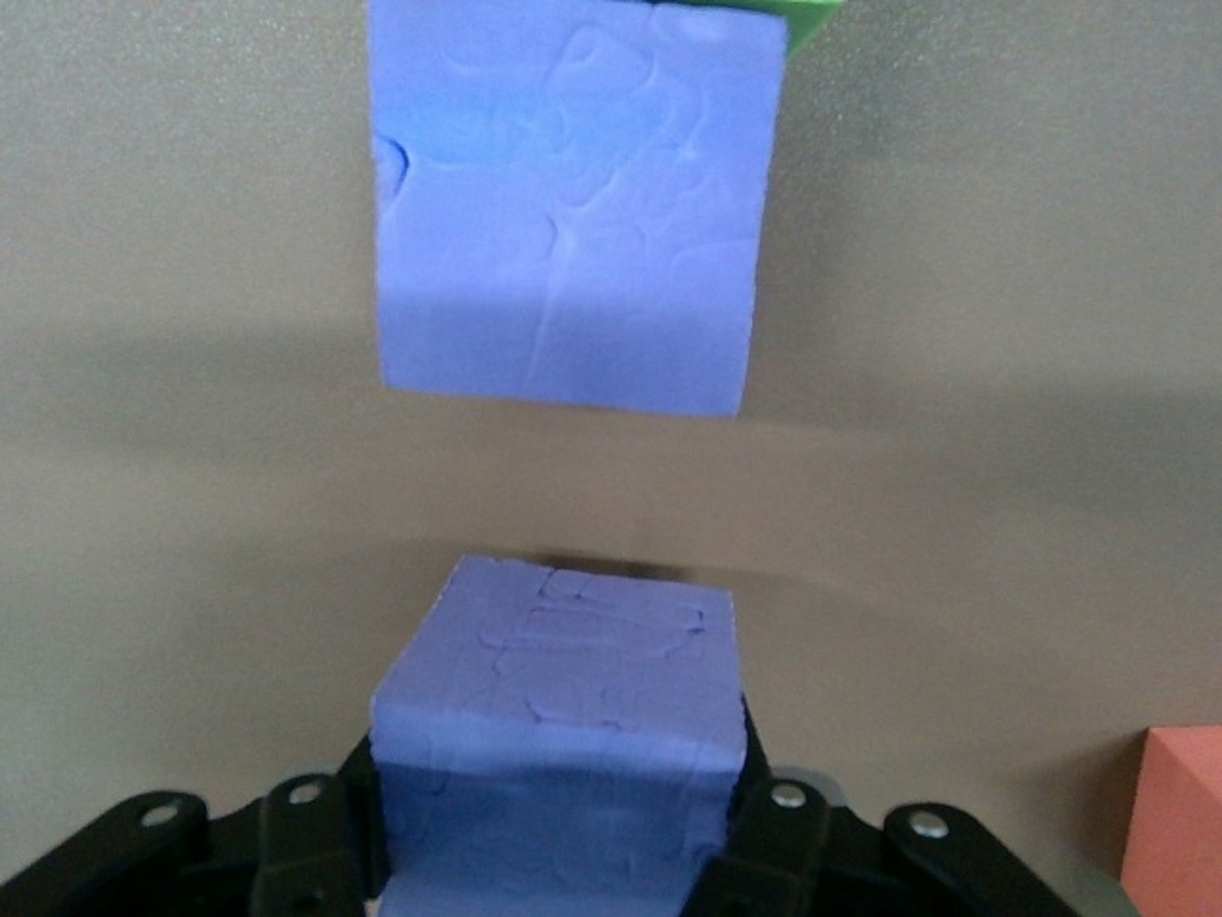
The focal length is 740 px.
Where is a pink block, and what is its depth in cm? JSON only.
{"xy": [1173, 858], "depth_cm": 19.6}
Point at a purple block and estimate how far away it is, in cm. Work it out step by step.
Pixel: (562, 734)
Endpoints: (373, 737), (745, 737)
Apparent span = 745 − 373 = 372 px
True span ≈ 5.9 cm
Distance from the camera = focal length × true span ÷ apparent span = 740 × 5.9 ÷ 372 = 11.7 cm
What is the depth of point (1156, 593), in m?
0.19
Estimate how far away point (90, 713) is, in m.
0.21
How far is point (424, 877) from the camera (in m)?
0.12
